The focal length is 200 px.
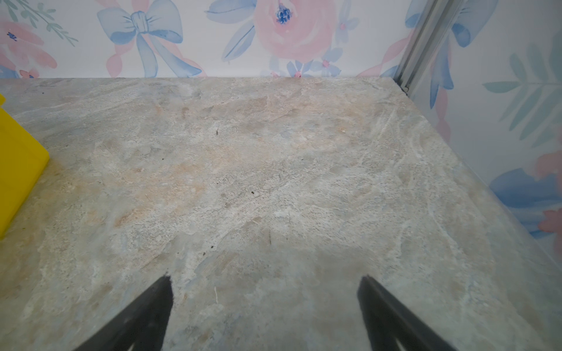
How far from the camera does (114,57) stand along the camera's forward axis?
367mm

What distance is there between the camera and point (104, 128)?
0.285m

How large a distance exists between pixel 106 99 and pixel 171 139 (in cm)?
17.9

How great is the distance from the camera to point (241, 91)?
1.146 ft

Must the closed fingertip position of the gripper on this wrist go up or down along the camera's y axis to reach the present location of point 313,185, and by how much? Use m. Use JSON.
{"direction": "up", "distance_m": 0.038}

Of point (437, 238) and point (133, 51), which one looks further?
point (133, 51)

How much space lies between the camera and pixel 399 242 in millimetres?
176

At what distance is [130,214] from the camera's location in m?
0.197

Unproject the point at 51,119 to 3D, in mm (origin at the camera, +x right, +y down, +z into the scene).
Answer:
(-336, -80, 303)

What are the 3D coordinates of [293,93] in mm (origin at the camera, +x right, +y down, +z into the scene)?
(41, -131, 343)

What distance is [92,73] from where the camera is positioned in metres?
0.383

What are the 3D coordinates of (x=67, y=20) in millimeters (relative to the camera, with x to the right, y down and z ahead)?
(-338, -242, 329)

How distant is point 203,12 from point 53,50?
0.941 feet

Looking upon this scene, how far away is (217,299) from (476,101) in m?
0.404

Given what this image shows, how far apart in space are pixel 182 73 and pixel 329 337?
17.41 inches

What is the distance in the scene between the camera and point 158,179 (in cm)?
22.4

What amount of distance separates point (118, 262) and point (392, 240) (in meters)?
0.241

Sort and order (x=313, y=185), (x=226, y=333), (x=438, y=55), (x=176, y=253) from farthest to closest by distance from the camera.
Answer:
(x=438, y=55), (x=313, y=185), (x=176, y=253), (x=226, y=333)

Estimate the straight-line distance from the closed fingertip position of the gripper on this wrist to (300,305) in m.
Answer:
0.072

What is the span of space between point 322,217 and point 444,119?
30.6cm

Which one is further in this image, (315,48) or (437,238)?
(315,48)

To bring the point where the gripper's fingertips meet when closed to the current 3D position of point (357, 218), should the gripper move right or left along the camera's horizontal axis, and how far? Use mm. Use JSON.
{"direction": "right", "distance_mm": 87}

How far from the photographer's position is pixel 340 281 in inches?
6.21

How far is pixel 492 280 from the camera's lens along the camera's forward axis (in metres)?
0.156

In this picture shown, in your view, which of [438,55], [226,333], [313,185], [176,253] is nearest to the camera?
[226,333]

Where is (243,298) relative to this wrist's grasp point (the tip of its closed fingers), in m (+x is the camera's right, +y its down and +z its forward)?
(-0.019, 0.039, 0.057)

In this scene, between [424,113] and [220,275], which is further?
[424,113]
